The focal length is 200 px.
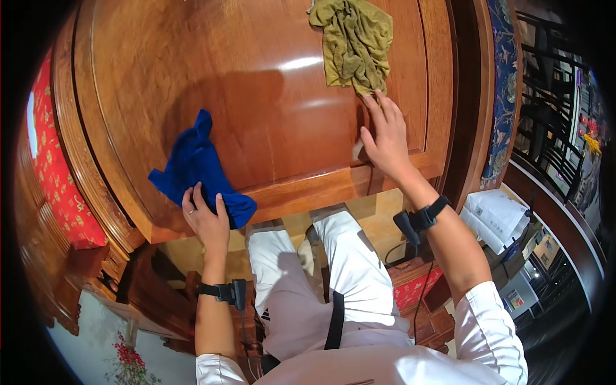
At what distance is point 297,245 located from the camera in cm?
128.4

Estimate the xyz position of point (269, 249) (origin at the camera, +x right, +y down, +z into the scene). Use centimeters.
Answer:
(-14.6, 19.3, 61.5)

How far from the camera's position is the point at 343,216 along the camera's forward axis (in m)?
0.64

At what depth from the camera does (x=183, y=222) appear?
1.472ft

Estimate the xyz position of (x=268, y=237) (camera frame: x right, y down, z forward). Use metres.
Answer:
(-0.161, 0.162, 0.670)

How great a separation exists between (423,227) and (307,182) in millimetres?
267

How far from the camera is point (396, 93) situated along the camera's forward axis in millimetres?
364

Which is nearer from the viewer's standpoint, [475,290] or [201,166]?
[475,290]

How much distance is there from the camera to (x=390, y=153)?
1.050 ft

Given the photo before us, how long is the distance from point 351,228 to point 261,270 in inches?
12.29

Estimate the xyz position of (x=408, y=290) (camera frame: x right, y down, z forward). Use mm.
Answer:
(725, 769, 1260)

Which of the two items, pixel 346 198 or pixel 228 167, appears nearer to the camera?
pixel 228 167

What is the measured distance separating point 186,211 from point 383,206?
119.3 cm

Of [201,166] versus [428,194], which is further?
[201,166]

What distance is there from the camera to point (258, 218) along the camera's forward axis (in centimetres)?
50.1

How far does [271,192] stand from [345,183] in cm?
17.8

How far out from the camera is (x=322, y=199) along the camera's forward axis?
48.6 centimetres

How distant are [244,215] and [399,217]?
348 mm

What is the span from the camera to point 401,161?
1.045 feet

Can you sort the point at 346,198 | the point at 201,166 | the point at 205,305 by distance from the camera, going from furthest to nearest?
the point at 346,198, the point at 201,166, the point at 205,305

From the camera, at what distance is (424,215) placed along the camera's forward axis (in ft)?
0.96

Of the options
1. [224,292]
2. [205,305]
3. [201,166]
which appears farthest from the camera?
[201,166]

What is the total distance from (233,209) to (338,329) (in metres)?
0.37
